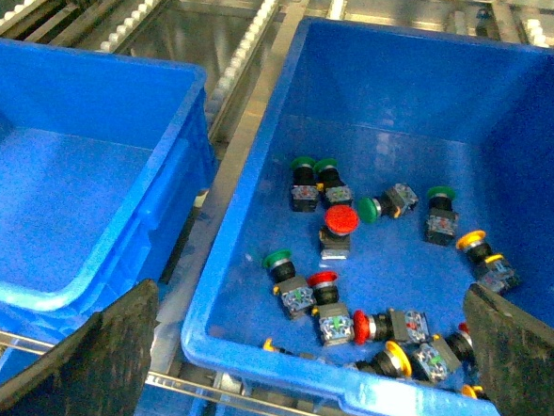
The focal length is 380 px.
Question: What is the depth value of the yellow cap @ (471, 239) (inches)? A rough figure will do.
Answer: About 19 inches.

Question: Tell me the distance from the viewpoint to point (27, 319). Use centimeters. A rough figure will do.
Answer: 33 centimeters or so.

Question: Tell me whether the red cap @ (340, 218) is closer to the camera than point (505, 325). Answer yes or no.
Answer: no

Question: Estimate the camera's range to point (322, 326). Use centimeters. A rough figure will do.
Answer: It's 41 centimeters away.

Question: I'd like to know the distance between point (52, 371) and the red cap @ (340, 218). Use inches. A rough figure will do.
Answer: That's roughly 16 inches.

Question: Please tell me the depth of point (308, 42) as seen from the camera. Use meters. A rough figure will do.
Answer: Approximately 0.55 meters.

